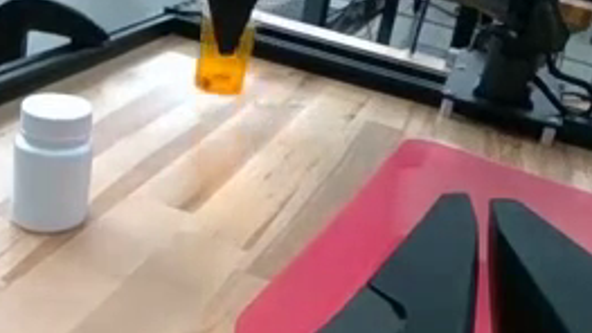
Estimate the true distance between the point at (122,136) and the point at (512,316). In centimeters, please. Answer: Approximately 50.9 centimeters.
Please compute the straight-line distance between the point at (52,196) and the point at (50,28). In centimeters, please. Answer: It's about 28.9 centimeters.
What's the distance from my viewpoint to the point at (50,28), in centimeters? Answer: Around 67.5 centimeters.
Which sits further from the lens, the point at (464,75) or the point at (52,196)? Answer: The farther one is the point at (464,75).
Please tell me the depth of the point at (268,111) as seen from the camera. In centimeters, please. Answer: Its depth is about 65.9 centimeters.
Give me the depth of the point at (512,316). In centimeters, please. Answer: 8.5 centimeters from the camera.
